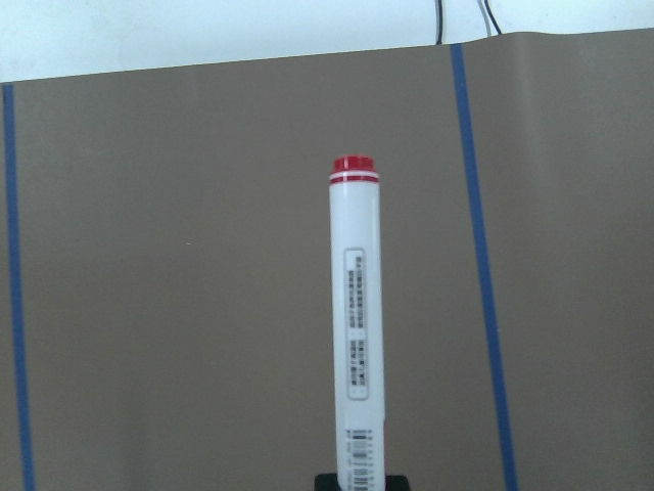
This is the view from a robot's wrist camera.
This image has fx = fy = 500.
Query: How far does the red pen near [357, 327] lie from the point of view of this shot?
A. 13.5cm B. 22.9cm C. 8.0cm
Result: A
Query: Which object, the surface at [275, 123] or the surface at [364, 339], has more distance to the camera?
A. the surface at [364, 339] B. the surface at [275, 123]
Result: B
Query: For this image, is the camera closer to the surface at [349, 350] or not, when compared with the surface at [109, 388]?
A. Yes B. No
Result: A
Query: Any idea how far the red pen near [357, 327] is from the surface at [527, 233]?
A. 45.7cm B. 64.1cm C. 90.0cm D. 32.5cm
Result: D
